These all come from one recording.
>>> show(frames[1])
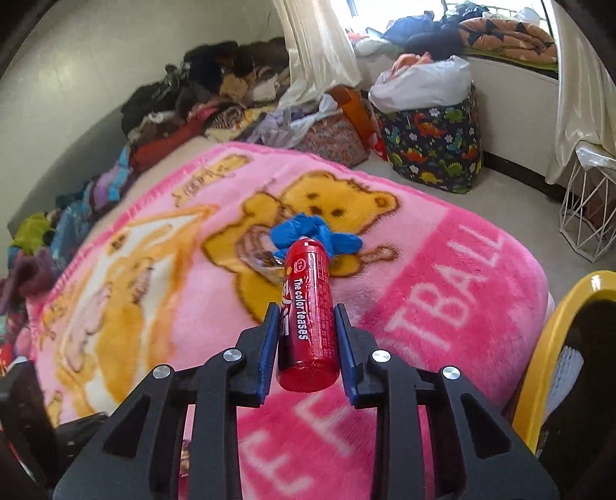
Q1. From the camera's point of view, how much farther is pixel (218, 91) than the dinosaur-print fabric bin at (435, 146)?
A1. 391mm

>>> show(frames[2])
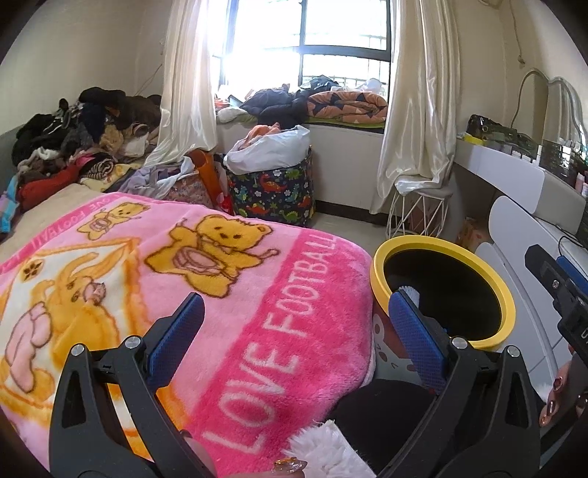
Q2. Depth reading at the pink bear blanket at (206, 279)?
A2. 309mm

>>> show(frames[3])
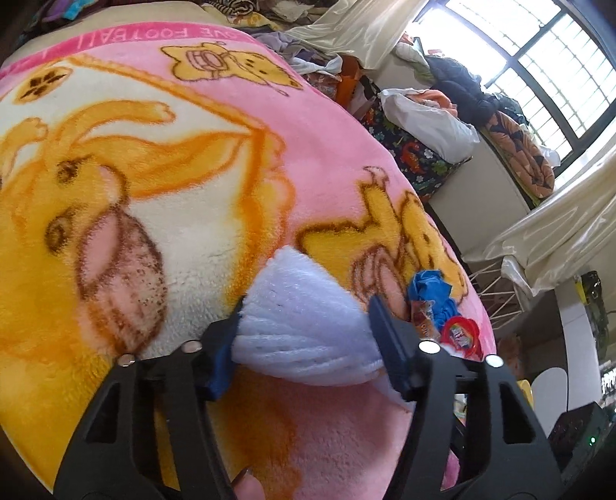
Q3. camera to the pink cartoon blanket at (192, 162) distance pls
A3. 140mm

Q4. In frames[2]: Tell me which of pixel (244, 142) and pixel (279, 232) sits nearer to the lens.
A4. Pixel (279, 232)

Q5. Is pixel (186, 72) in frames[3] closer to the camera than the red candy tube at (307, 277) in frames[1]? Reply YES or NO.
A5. NO

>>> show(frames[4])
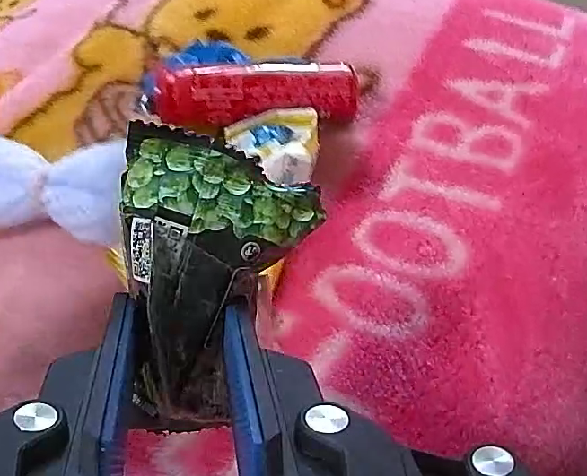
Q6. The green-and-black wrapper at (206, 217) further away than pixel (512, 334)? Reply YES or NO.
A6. NO

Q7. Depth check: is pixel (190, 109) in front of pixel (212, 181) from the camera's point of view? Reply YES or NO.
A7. NO

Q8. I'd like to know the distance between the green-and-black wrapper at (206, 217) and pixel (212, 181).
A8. 9mm

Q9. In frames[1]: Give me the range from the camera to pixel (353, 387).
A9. 68mm

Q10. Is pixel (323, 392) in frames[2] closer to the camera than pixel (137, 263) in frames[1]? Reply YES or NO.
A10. YES

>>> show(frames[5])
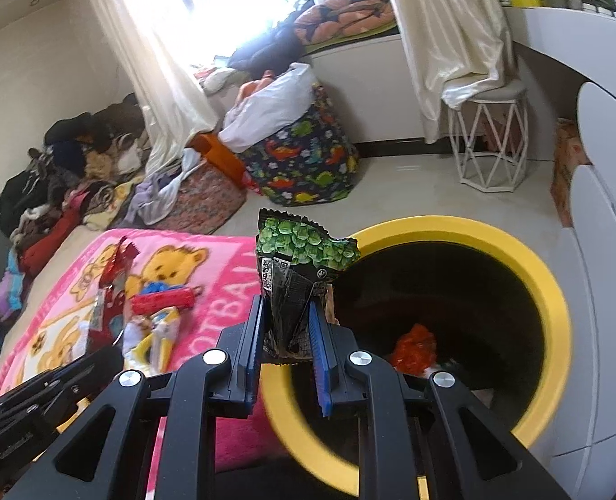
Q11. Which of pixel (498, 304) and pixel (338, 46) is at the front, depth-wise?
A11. Pixel (498, 304)

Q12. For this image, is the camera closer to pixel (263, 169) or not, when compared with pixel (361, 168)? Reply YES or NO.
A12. YES

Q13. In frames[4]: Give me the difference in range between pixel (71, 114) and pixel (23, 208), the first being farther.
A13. 66mm

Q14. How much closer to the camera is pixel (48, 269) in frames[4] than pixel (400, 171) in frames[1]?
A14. 857mm

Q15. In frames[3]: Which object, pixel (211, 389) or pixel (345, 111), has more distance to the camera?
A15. Pixel (345, 111)

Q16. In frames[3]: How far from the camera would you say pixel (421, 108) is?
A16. 750mm

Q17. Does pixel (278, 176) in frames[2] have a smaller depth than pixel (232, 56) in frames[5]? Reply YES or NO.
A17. YES

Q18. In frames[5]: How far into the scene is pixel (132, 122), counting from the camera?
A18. 1445mm

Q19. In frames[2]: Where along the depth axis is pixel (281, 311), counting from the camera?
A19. 270mm

